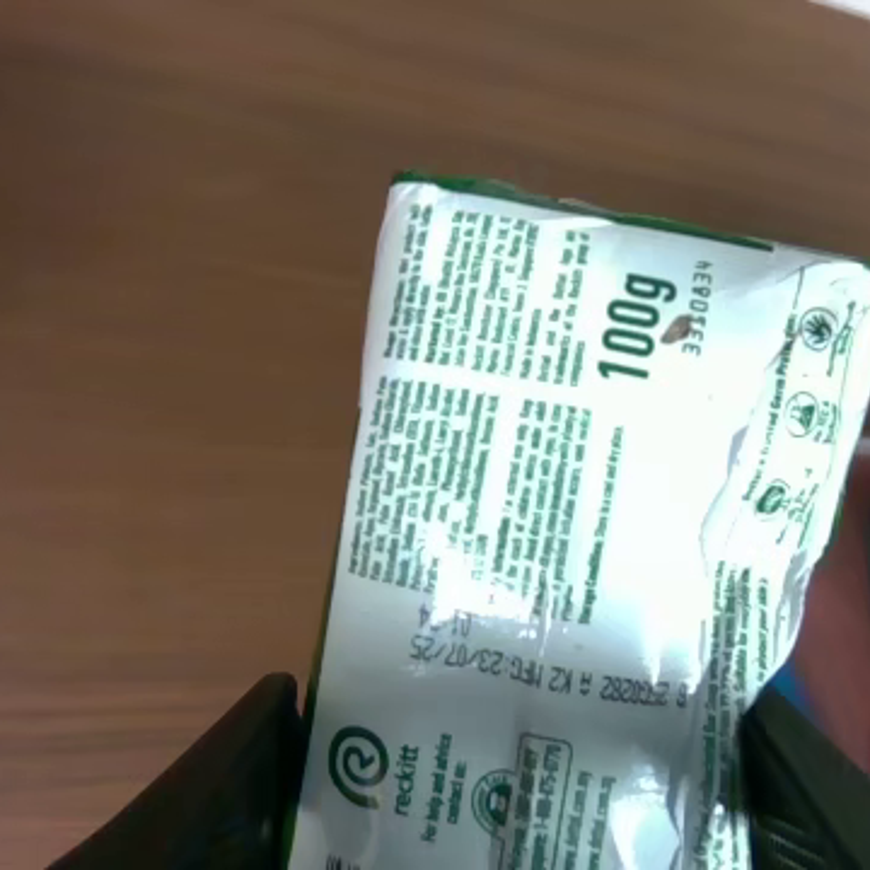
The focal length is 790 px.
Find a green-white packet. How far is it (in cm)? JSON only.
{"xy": [624, 361], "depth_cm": 8.3}
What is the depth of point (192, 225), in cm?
30.4
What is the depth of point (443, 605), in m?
0.08
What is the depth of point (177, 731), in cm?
25.4
